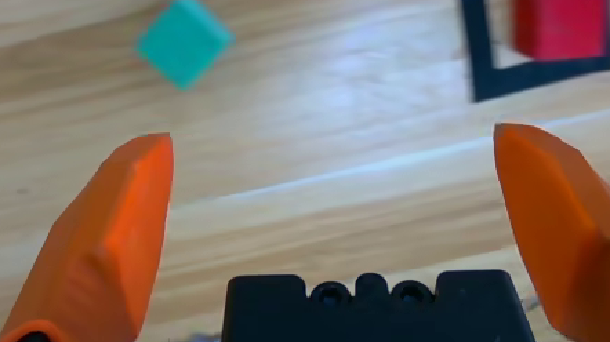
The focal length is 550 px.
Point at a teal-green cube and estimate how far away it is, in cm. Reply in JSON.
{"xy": [182, 39], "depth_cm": 31.9}
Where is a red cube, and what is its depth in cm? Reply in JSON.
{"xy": [562, 22], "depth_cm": 32.1}
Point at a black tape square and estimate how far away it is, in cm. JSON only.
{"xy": [469, 19], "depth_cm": 35.9}
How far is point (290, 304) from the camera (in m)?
0.08
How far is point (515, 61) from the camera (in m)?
0.37
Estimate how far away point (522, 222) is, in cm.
12.6
